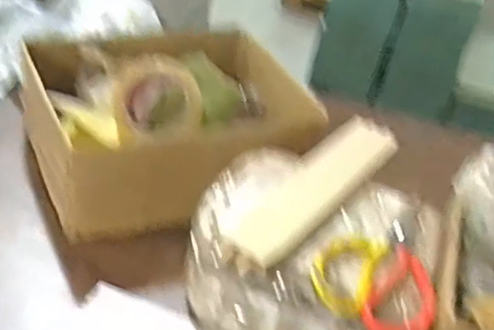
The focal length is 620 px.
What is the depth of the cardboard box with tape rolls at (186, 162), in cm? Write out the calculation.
Edge pixels: (24, 123), (327, 123)
Actual size ≈ 37.9 cm
Size in the image = 327 - 24 = 303 px
Distance = focal length · actual size / size in the image = 620 · 37.9 / 303 = 77.6 cm
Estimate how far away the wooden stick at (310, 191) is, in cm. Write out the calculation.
Edge pixels: (239, 257), (385, 127)
Actual size ≈ 20.4 cm
Size in the image = √((385 - 239)² + (257 - 127)²) = 195 px
Distance = focal length · actual size / size in the image = 620 · 20.4 / 195 = 64.9 cm
